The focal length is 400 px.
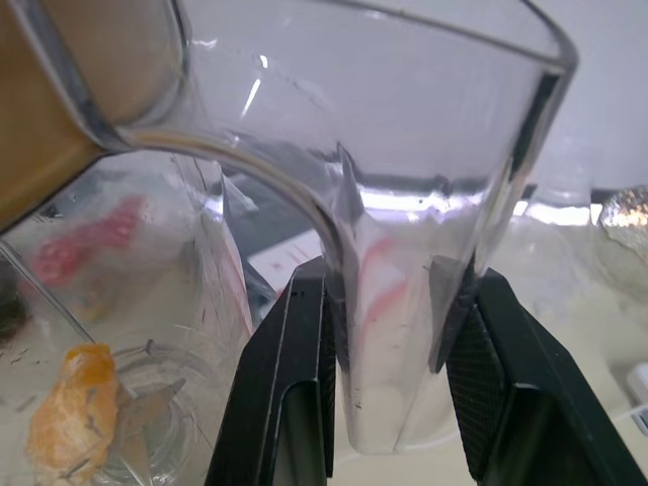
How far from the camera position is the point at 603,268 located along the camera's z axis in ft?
1.456

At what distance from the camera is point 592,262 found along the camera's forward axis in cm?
45.0

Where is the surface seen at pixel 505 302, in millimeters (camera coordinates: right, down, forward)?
(33, 11, 71)

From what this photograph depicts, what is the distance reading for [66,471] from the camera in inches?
3.89

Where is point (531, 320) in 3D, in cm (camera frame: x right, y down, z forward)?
(4.3, 1.6, 8.2)

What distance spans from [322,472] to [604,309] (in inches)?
18.05

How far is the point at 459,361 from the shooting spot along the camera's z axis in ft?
0.229

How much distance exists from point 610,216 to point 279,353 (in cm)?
50.3

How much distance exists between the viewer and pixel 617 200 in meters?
0.451

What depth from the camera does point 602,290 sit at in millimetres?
441

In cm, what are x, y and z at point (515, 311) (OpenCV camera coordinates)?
(3.6, 1.3, 7.4)

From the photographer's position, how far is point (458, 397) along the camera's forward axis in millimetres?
73

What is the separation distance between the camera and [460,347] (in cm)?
7.0

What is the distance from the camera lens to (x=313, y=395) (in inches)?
2.45
